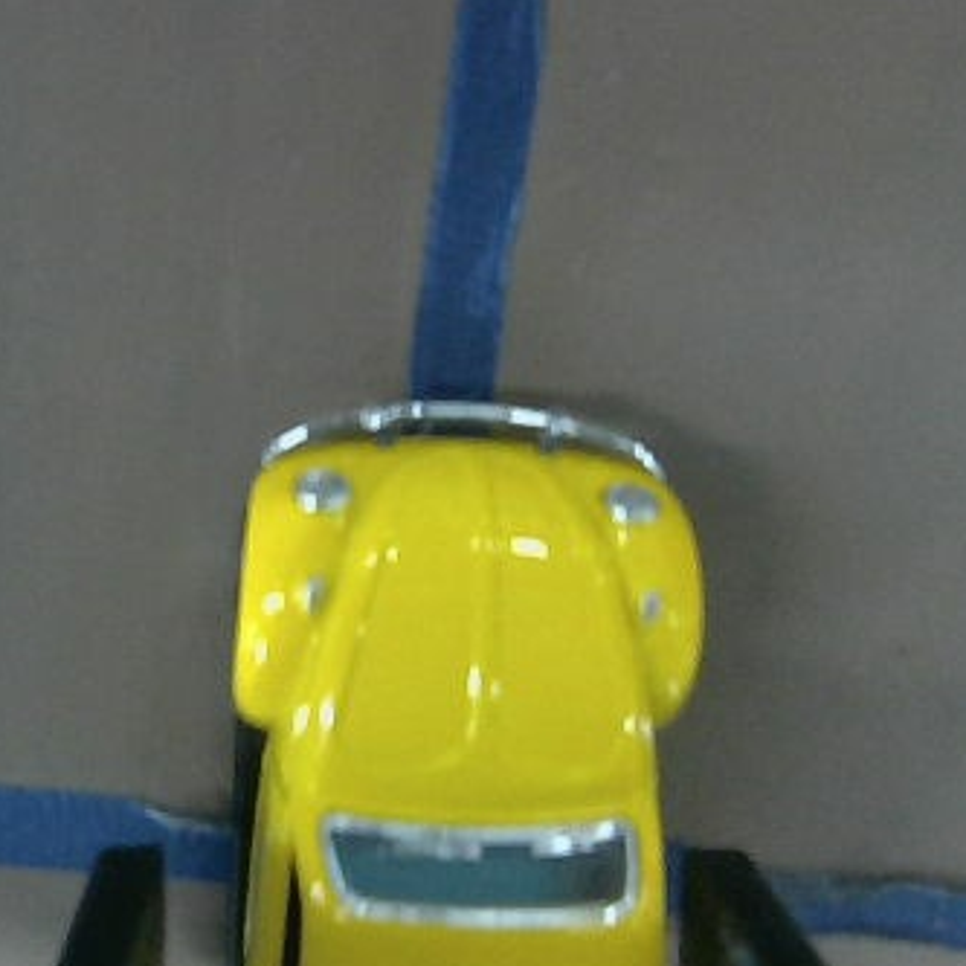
Operator: Before approaching the tape, how far must I move horizontally and vertically to be lined up?
Robot: Shift it 0.3 in right and 3.9 in up.
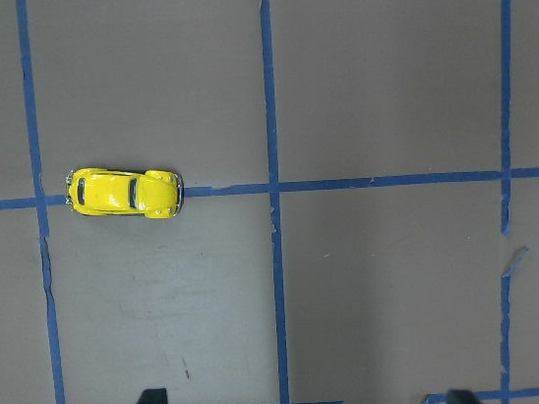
Operator: Before approaching the car, how far must I move horizontally and vertically to be lined up?
Robot: Shift it 6.0 in left and 2.7 in up.
